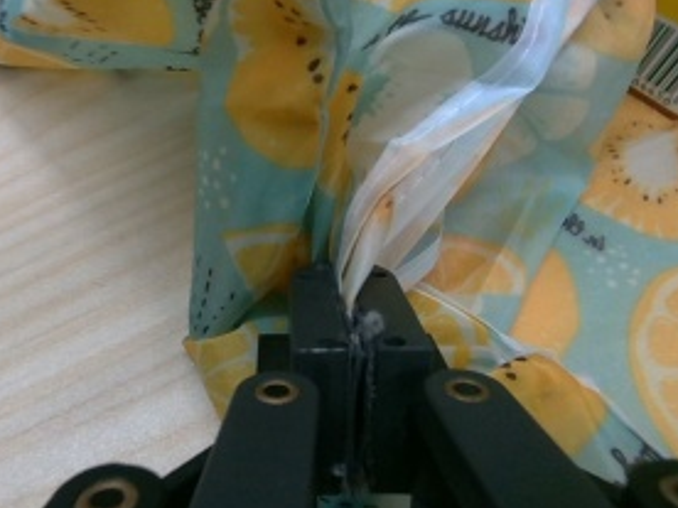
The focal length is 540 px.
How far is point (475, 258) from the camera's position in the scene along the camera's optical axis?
0.12 metres

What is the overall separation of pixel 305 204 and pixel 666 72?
0.11 m

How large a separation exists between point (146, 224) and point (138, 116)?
1.42 inches

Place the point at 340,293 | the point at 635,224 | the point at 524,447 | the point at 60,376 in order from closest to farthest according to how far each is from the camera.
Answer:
the point at 524,447
the point at 340,293
the point at 60,376
the point at 635,224

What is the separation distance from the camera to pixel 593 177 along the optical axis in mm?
142

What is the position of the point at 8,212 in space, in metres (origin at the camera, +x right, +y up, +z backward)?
(-0.084, 0.011, -0.130)

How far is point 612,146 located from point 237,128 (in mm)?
111

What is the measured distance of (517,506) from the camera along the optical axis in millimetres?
52

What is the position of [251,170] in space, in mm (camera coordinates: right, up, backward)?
(-13, 12, -79)

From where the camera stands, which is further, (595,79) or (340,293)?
(595,79)

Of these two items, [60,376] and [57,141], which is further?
[57,141]

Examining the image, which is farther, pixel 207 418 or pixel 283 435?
pixel 207 418

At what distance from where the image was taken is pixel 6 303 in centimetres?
11.8

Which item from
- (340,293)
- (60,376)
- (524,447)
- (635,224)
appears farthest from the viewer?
(635,224)

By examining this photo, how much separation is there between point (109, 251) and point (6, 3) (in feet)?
0.22

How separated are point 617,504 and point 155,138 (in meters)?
0.13

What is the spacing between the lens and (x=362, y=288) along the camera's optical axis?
0.09 m

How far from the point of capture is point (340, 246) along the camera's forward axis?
92 mm

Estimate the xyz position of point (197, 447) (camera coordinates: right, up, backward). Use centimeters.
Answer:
(-2.9, -4.0, -10.6)

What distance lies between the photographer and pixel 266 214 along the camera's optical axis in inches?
3.26

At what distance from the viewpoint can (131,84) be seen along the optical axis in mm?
151

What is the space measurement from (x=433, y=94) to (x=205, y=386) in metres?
0.07

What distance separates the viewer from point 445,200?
0.10 meters
